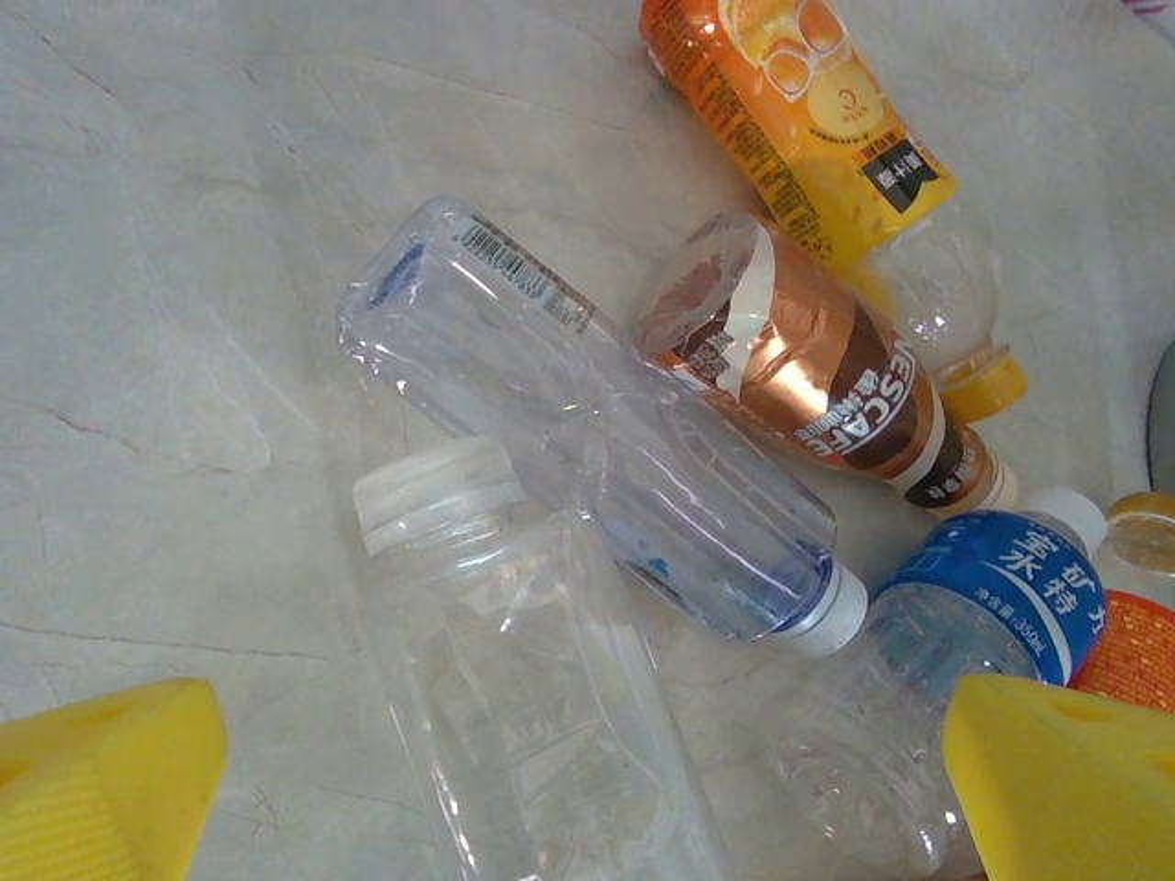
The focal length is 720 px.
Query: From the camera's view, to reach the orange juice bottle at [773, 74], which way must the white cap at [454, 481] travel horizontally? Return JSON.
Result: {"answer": "right"}
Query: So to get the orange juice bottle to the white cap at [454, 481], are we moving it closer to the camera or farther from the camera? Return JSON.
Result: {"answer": "closer"}
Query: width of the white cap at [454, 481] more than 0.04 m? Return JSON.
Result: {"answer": false}
